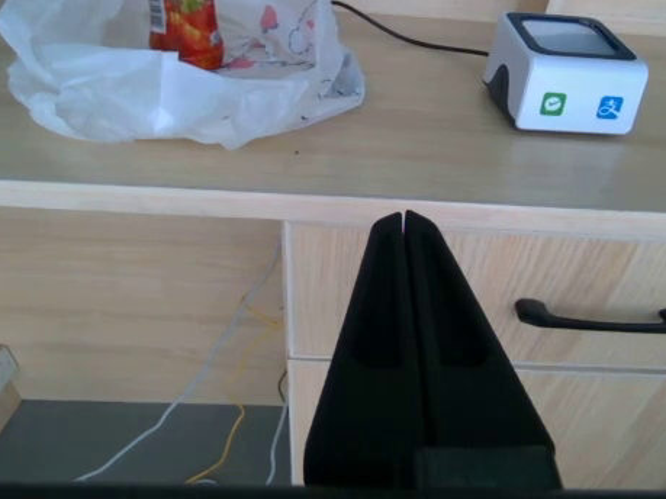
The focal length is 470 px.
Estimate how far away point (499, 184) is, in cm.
30.4
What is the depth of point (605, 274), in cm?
33.3
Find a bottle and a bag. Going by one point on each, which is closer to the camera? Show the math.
Bottle: pixel (182, 12), depth ≈ 38.9 cm
Bag: pixel (182, 84), depth ≈ 24.1 cm
Compare the depths: 24.1 < 38.9
Closer to the camera: bag
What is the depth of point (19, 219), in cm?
83.3
